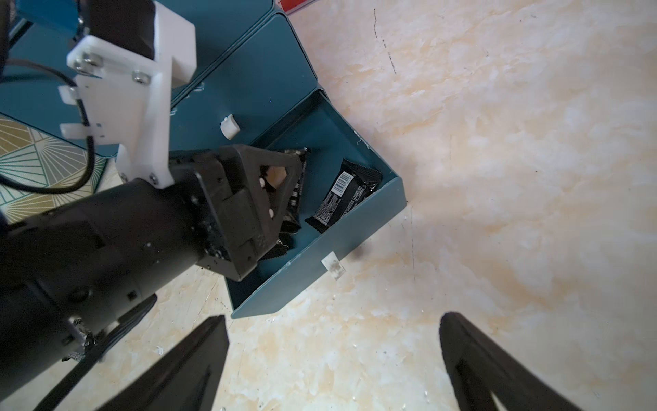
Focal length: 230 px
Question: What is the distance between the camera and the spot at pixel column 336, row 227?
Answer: about 191 mm

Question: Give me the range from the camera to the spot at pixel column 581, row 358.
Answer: about 160 mm

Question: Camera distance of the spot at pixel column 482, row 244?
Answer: about 207 mm

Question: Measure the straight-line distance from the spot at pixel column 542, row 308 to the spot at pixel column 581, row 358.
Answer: about 33 mm

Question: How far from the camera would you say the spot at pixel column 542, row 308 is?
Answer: about 177 mm

